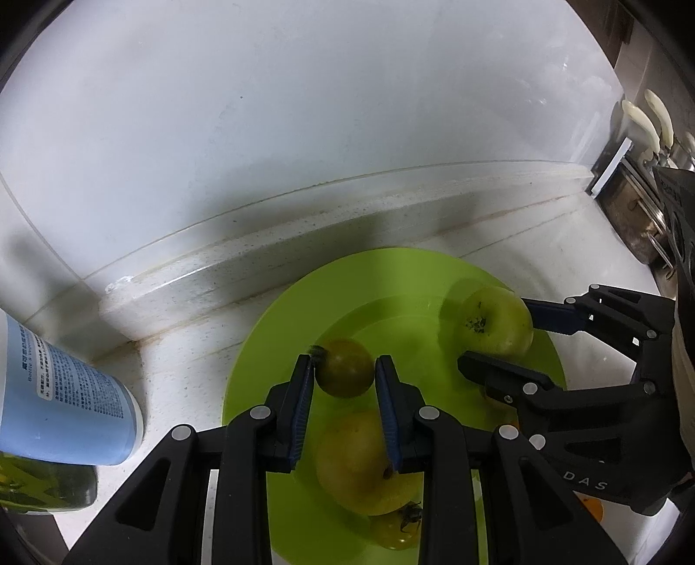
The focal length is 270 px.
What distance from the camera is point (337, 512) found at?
0.347ft

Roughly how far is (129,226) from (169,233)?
24 mm

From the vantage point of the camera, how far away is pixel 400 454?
0.203ft

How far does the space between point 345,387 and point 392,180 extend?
13.1 cm

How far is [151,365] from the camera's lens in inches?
5.63

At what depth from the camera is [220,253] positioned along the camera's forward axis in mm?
138

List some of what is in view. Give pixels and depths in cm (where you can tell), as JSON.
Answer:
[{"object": "blue-and-white bottle", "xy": [57, 404]}, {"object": "lime-green plate", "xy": [278, 339], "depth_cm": 14.2}, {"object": "small yellow tomato", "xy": [398, 528]}, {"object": "yellow-green apple", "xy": [352, 461], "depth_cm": 8.3}, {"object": "raised ledge", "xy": [261, 270], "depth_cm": 15.8}, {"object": "white wall", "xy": [304, 131], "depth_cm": 10.9}]

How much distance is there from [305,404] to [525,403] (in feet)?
0.300

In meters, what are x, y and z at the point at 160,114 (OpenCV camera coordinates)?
(-0.072, -0.070, 0.067)

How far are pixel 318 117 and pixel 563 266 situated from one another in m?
0.287

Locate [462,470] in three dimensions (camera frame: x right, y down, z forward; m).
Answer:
(0.028, 0.042, 0.049)

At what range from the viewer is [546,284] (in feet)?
0.679

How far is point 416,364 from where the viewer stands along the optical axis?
0.510 ft

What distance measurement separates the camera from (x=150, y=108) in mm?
62

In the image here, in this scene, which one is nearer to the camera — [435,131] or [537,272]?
[435,131]

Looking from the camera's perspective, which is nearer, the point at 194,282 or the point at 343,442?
the point at 343,442

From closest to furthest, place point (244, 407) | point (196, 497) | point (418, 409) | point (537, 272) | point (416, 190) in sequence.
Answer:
point (196, 497) → point (418, 409) → point (244, 407) → point (416, 190) → point (537, 272)

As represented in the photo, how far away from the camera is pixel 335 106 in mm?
103
